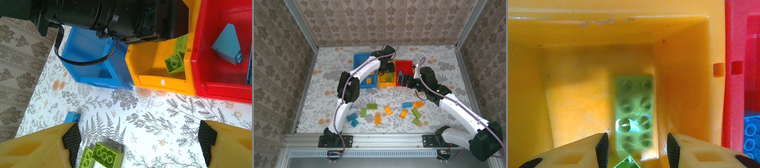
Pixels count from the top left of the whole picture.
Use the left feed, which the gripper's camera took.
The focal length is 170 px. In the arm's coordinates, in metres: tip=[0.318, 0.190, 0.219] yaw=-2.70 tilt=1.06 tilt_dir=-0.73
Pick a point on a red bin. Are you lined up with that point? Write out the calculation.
Red bin: pixel (238, 2)
Going straight down, the gripper lands at: (217, 143)
Offset right in the picture: about 0.088 m
Offset up in the picture: about 0.208 m
Picture right, in the arm's axes = (cos(yaw), sin(yaw)) = (cos(-2.70), sin(-2.70)) = (-0.904, -0.427)
Picture up, in the arm's axes = (-sin(yaw), cos(yaw)) = (0.427, -0.904)
Move = offset right * picture right + offset up * picture up = 0.088 * (-0.904, -0.427) + 0.208 * (0.427, -0.904) = (0.009, -0.226) m
Target = tip + move = (0.318, 0.190) + (0.009, -0.226) = (0.327, -0.036) m
Distance to move = sqrt(0.009^2 + (-0.226)^2) = 0.226 m
Lined up (within 0.02 m)? 0.226 >= 0.02, so no
